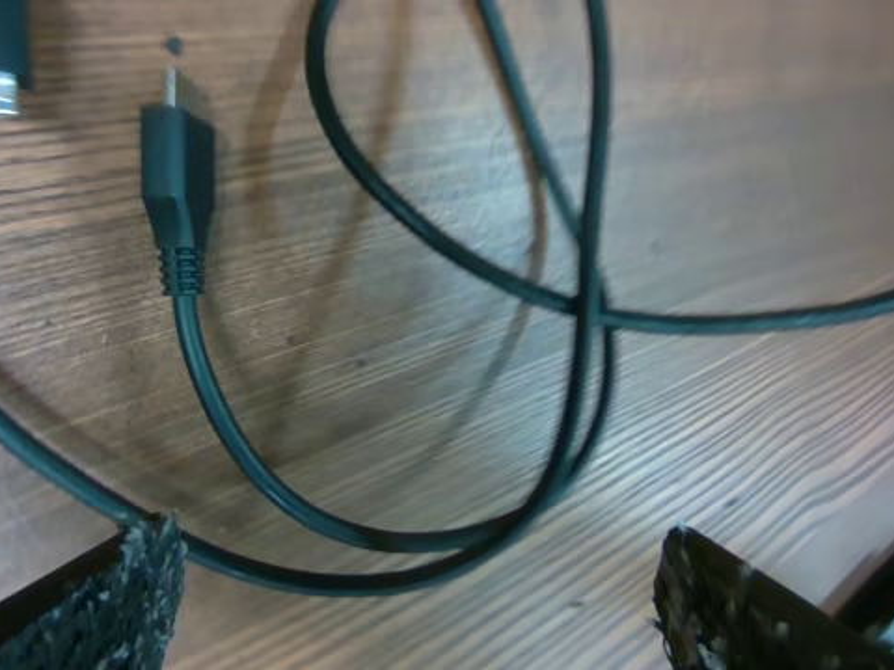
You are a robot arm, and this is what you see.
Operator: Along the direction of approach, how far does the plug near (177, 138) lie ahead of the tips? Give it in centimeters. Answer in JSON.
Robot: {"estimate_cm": 7.1}
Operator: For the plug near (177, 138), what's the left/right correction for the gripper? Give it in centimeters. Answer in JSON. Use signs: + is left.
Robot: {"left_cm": 5.6}
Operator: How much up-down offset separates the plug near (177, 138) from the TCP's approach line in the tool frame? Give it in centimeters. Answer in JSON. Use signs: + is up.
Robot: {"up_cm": 5.3}
